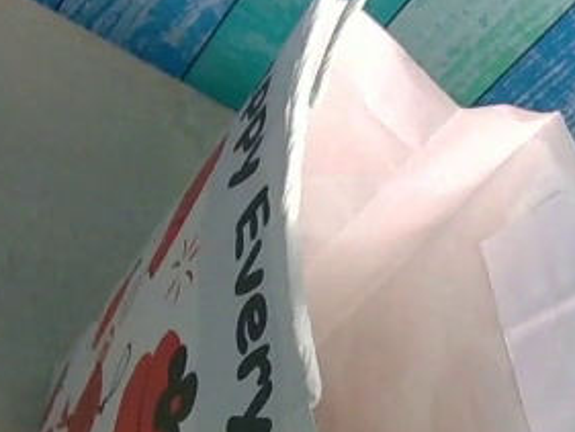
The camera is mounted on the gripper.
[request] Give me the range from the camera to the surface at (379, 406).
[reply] 33.2 centimeters.
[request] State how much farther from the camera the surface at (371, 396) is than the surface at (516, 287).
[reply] 6.2 centimeters.
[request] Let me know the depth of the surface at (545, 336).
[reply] 26.1 centimeters.
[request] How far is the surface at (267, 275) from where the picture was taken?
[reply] 17.9 centimeters.
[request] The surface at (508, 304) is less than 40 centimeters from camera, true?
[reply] Yep.
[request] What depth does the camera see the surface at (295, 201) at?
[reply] 18.0 centimeters.
